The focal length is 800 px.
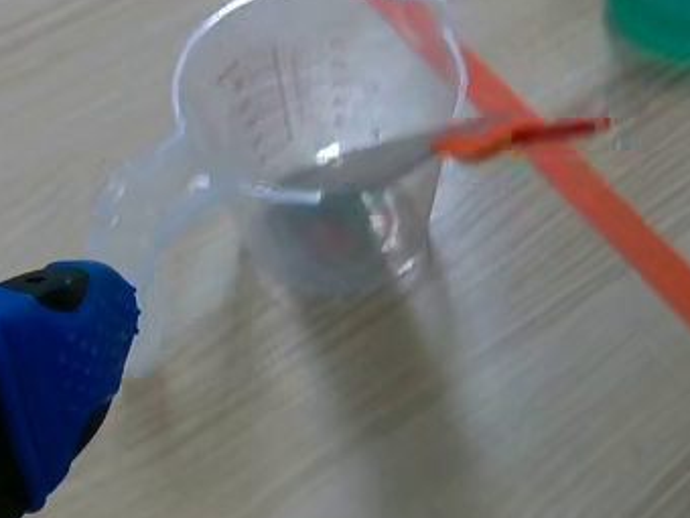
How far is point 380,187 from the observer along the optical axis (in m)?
0.241

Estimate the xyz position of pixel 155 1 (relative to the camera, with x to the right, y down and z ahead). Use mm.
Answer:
(-93, -126, 396)

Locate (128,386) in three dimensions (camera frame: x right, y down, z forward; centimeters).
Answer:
(-7.9, 4.7, 29.7)

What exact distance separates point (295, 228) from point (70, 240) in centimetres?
12.1

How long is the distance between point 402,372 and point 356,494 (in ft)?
0.155

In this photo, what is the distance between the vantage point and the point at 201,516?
0.272m

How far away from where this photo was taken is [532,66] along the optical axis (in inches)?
14.18

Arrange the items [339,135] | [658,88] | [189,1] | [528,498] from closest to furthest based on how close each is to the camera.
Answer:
[528,498]
[339,135]
[658,88]
[189,1]

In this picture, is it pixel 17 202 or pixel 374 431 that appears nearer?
pixel 374 431

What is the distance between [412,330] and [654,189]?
11.9cm

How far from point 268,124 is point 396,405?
0.118m

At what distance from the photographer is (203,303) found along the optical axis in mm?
312

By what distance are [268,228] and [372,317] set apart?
0.063 m

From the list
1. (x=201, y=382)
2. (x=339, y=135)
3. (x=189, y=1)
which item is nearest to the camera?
(x=201, y=382)

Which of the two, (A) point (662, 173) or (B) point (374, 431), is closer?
(B) point (374, 431)

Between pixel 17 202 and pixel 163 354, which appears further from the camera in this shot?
pixel 17 202

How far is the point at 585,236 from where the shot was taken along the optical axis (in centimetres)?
31.6

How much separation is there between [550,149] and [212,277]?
0.496 feet

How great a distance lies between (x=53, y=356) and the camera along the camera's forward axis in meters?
0.095

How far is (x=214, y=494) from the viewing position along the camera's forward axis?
0.276 m

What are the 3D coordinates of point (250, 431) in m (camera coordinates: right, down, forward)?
(-0.033, 0.061, 0.286)

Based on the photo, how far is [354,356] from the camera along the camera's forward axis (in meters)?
0.297

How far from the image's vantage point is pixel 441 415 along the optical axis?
285 millimetres
